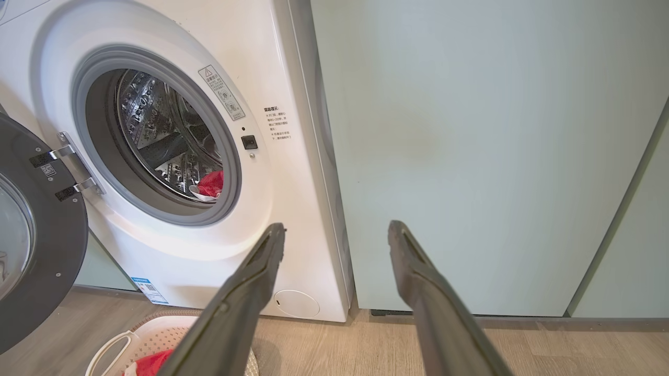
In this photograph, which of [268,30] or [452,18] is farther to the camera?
[268,30]

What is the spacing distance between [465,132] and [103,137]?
2.164 feet

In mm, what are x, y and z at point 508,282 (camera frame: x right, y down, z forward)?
(320, 171, 465)

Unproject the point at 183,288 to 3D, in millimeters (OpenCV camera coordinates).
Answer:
(-397, 255, 655)

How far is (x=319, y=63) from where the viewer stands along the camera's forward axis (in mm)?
328

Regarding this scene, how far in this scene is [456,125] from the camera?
330 mm

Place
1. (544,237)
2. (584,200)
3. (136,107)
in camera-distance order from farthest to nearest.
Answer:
(136,107), (544,237), (584,200)

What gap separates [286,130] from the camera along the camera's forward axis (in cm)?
36.5

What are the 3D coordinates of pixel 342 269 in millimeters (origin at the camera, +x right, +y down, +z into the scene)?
(14, 159, 511)

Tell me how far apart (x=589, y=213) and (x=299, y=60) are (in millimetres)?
473

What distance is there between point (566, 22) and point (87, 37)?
0.63 meters

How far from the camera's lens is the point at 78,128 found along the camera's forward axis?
45.3 centimetres

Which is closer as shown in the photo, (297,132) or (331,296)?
(297,132)

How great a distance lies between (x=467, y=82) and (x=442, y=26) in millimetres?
70

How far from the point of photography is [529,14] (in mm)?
257

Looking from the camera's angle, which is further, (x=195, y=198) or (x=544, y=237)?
(x=195, y=198)

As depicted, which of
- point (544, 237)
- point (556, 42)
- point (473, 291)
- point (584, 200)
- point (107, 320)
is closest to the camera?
point (556, 42)

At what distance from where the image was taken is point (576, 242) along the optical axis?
39.8 cm

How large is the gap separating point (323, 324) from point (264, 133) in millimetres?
505

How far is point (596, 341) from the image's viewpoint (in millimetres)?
516

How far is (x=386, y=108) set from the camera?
0.33m

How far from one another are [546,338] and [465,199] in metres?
0.43

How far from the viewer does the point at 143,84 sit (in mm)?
654
